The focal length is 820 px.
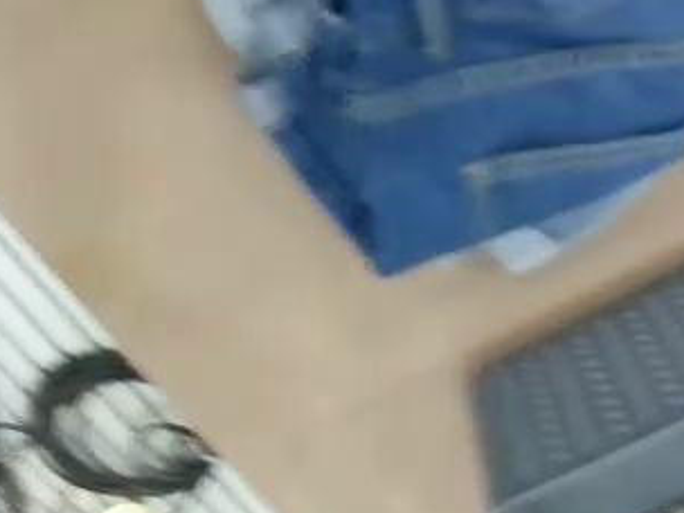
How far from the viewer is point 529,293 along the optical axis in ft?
1.623

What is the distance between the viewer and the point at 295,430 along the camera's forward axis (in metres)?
0.541

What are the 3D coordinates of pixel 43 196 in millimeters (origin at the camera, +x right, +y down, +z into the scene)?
(-169, -37, 447)

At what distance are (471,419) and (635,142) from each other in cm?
24.2

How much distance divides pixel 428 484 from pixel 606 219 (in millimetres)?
236

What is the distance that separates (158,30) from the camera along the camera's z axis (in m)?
0.408

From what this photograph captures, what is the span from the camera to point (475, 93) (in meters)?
0.373

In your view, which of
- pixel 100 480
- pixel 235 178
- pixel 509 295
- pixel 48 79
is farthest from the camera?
pixel 100 480

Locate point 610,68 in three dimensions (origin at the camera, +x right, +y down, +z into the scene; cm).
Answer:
(12.4, -8.8, 35.6)

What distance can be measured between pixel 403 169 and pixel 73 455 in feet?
1.627

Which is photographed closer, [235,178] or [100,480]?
[235,178]

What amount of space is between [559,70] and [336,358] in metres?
0.236

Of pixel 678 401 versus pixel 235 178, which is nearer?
pixel 678 401

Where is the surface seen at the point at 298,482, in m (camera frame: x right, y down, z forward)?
(-0.030, 0.160, 0.565)

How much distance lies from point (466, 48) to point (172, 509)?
576 millimetres

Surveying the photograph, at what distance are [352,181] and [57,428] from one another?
1.451ft

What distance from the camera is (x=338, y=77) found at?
1.199 feet

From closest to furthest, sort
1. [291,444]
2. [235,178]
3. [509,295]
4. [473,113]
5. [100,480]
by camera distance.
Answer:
[473,113] < [235,178] < [509,295] < [291,444] < [100,480]

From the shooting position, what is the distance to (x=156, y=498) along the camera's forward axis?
0.739 metres

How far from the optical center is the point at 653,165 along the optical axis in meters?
0.382

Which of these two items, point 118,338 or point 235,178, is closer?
point 235,178

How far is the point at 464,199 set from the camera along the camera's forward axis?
15.55 inches

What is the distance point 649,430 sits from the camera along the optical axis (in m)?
0.396
